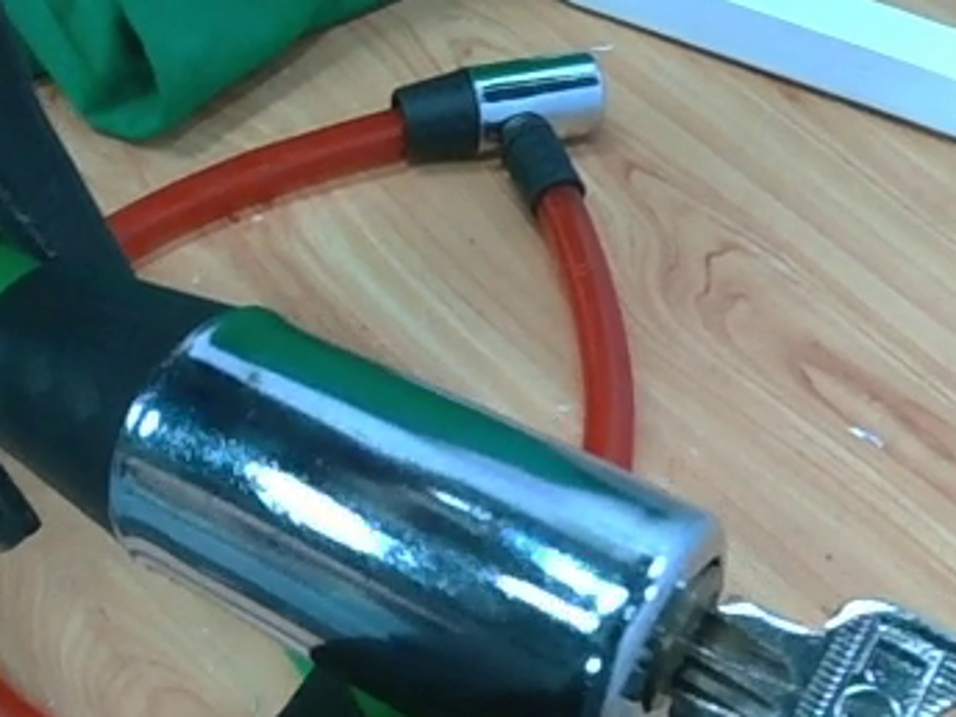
Can you estimate how wide the chrome cylinder @ (482,573) actually is?
(1) 42 mm (2) 20 mm (3) 10 mm (4) 87 mm
2
What is the longest dimension of the chrome cylinder @ (482,573)?
(1) 40 mm (2) 56 mm
1
